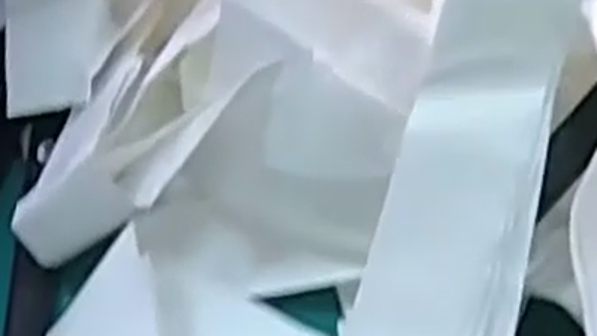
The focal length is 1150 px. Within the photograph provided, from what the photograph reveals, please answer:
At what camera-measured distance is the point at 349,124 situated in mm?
444

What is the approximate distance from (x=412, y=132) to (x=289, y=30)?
6.4cm

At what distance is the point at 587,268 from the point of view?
0.393m

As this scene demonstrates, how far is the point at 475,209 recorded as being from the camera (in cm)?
43.0

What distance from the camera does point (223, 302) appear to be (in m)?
0.484

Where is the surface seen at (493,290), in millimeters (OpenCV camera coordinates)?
(72, 45, 430)

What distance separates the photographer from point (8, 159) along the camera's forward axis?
53.3cm

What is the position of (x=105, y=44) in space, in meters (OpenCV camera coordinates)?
(-0.087, -0.056, 0.518)

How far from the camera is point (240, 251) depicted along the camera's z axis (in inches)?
19.28

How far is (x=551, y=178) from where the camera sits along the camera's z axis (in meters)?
0.435

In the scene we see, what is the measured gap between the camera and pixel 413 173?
43.3cm

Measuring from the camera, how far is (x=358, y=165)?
45.0 centimetres

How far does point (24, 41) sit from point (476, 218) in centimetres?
23.3

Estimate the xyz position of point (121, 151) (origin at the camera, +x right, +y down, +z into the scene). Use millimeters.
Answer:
(-73, -7, 479)
